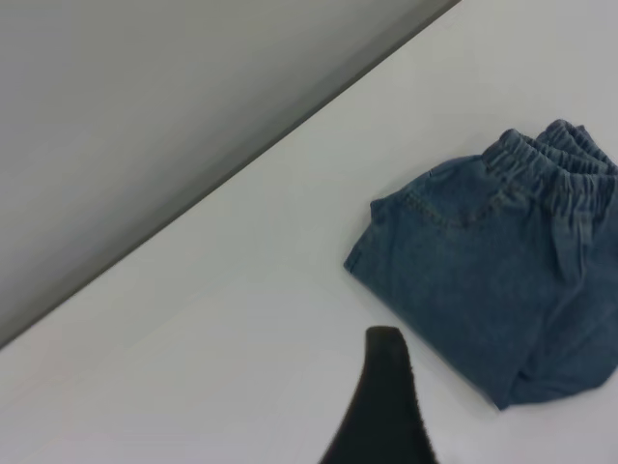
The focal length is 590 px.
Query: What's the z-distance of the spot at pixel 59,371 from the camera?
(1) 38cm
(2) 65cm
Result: 2
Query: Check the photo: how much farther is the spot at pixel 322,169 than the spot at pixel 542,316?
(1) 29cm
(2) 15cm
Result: 2
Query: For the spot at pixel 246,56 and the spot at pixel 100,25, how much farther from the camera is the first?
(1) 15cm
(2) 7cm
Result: 1
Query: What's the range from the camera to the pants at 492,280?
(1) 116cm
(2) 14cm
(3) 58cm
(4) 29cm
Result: 3
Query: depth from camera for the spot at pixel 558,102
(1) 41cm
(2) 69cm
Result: 2
